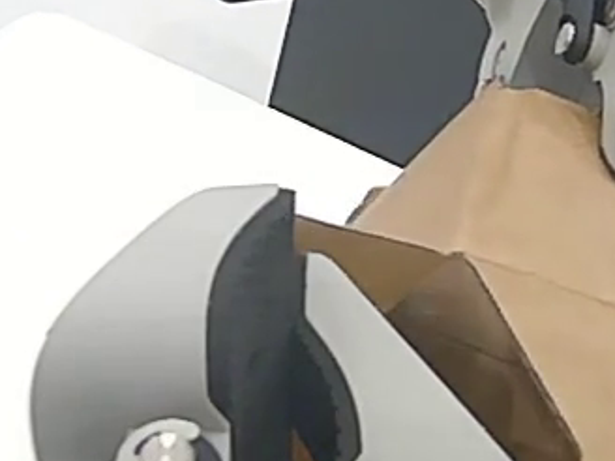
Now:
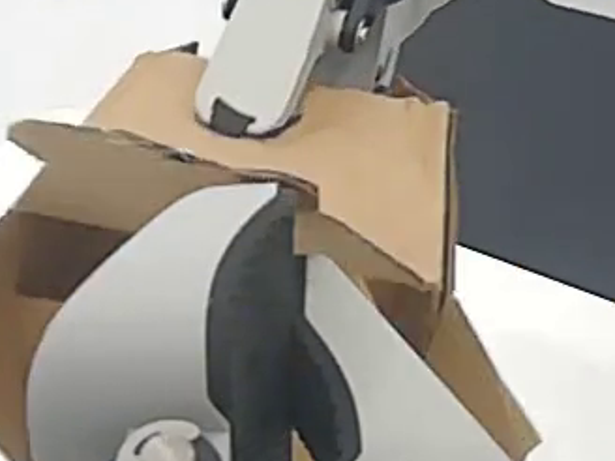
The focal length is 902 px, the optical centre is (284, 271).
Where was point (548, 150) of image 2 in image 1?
hidden
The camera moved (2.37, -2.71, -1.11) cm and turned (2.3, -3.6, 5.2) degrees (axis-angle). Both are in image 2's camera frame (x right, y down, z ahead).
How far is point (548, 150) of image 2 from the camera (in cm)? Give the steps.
Match in image 1: hidden, so can't triangulate
Depth by eye ~ 123.1 cm
